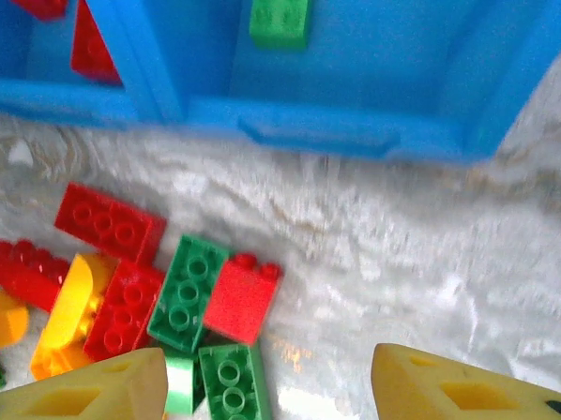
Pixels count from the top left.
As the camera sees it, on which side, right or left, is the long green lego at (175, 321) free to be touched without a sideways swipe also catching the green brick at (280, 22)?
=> Left.
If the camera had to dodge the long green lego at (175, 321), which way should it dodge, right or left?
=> Right.
